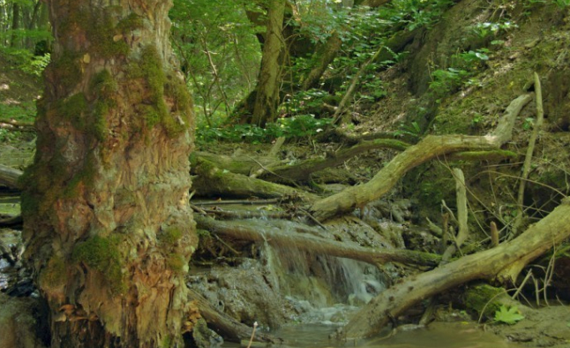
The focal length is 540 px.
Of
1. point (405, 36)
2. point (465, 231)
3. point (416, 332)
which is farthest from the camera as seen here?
point (405, 36)

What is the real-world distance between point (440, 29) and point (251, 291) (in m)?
6.33

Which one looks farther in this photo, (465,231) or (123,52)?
(465,231)

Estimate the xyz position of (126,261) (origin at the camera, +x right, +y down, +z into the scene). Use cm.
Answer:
(-98, 54, 345)

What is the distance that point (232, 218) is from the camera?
600 centimetres

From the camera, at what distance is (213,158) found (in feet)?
24.6

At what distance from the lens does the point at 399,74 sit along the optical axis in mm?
10207

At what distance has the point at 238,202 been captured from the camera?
6.59 meters

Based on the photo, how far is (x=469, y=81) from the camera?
742cm

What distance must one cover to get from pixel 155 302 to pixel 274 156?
514 centimetres

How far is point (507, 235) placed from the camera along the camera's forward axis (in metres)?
5.40

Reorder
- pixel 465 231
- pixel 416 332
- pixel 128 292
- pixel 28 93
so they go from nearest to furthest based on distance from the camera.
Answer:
pixel 128 292, pixel 416 332, pixel 465 231, pixel 28 93

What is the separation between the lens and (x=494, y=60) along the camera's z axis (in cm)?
758

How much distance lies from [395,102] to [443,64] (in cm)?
128

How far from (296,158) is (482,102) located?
3.03 meters

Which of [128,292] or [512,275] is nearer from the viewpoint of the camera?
[128,292]

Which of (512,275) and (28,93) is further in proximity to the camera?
(28,93)

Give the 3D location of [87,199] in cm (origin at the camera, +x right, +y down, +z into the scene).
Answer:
(-123, 15, 347)

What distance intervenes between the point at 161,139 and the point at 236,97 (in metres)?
14.1

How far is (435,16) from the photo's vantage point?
9649 millimetres

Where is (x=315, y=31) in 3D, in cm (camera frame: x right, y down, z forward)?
(63, -295, 1104)

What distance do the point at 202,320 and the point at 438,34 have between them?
7015 millimetres

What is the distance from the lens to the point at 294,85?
11.9m
